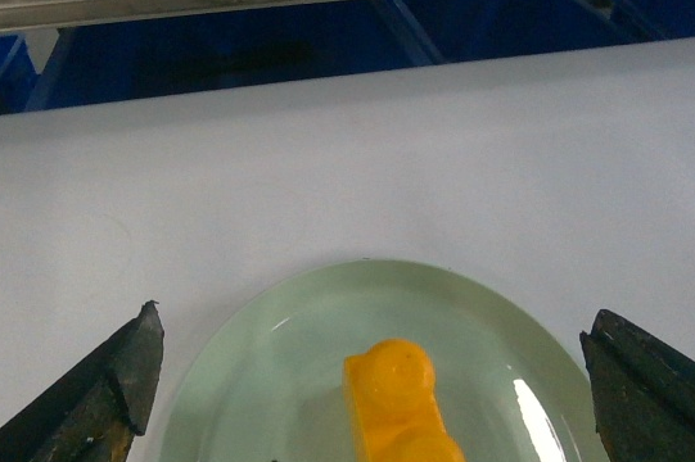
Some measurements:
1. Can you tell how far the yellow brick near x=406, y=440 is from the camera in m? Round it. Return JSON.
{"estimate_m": 0.17}
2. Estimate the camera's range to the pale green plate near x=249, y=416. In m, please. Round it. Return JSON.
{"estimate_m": 0.22}
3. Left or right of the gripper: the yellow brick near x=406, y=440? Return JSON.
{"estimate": "right"}
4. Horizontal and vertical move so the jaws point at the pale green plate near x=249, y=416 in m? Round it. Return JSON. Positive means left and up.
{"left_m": 0.04, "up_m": -0.11}
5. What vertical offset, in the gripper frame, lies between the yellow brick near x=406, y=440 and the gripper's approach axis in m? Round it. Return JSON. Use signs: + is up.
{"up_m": -0.08}
